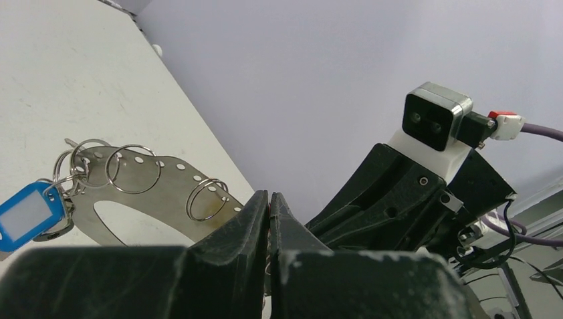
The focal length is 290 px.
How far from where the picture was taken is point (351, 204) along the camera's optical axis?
0.714ft

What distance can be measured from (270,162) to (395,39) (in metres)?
0.43

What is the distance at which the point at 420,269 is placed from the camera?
0.105ft

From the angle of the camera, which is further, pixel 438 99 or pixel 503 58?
pixel 503 58

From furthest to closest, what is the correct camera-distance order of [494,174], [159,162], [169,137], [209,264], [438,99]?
[169,137] > [494,174] > [438,99] > [159,162] > [209,264]

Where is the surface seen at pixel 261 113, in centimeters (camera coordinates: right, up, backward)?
(-5.2, 12.2, -77.0)

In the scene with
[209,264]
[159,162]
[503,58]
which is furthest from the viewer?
[503,58]

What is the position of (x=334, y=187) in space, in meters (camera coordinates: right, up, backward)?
(0.141, -0.075, -0.772)

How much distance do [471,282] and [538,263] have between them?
164mm

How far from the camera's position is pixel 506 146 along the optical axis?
762mm

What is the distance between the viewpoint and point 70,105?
374 millimetres

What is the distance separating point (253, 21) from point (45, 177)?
0.61 metres

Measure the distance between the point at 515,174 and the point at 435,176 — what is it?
77.6 cm

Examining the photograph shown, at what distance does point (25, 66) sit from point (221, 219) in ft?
1.21

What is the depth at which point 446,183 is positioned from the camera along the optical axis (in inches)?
8.55

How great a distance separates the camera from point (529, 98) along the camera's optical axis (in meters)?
0.68

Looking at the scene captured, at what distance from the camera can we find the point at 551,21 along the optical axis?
0.65m

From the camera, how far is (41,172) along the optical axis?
28.7 centimetres

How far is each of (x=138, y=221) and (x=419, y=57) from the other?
27.13 inches

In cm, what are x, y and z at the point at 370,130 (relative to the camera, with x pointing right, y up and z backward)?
(22.6, 7.3, -73.4)

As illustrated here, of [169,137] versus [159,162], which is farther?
[169,137]

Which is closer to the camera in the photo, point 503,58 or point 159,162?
point 159,162

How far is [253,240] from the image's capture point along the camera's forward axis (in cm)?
8.5
